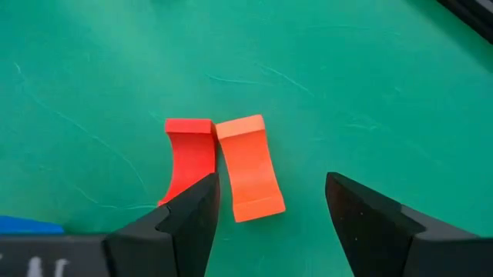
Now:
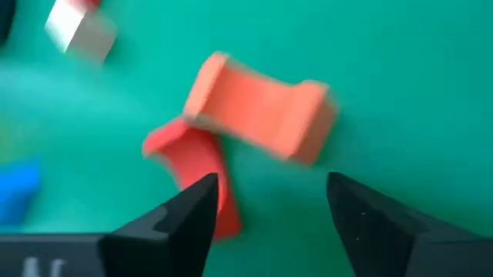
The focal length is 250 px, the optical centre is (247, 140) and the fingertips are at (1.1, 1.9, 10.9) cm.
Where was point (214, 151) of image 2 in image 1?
[214, 154]
